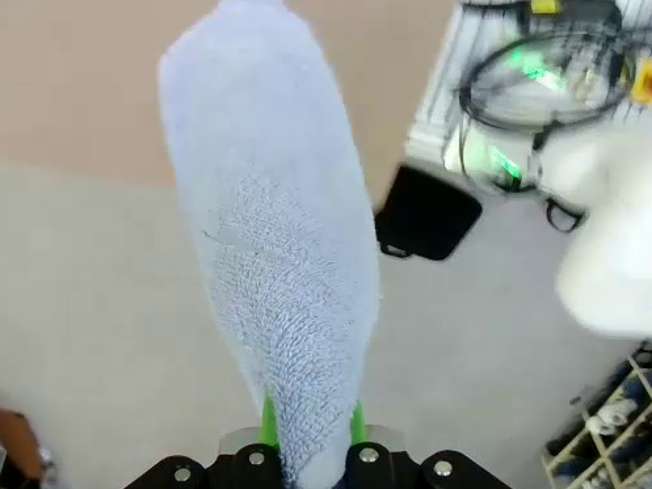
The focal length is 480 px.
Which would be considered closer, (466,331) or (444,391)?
(466,331)

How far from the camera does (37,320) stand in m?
1.718

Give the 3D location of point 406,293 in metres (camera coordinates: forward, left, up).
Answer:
(1.861, -0.318, -0.190)

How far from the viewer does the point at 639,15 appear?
1.970 ft

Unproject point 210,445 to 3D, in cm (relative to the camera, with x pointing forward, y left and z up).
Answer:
(228.0, 59.9, -104.6)

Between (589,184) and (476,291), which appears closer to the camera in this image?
(589,184)

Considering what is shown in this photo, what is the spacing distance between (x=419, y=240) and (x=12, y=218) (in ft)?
4.839

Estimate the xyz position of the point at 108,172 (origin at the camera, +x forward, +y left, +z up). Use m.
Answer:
(0.530, 0.262, 0.091)

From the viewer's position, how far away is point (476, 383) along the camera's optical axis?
2.242m

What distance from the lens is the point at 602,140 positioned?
1.437ft

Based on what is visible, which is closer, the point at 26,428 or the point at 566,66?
the point at 566,66

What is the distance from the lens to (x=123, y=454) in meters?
2.303

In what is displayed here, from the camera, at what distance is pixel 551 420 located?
2.556 m

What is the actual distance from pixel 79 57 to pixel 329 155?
1.411 ft

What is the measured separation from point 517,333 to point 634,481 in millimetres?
1219

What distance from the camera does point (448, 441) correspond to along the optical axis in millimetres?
2531

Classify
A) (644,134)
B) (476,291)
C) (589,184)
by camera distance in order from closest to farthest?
(644,134) < (589,184) < (476,291)

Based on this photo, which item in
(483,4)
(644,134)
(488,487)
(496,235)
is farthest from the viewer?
(496,235)

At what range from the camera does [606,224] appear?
392mm

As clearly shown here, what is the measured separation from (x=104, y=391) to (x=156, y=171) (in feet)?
6.036

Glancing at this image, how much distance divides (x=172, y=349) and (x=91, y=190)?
76.3 centimetres

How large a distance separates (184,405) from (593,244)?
2055 millimetres

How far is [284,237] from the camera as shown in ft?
0.487
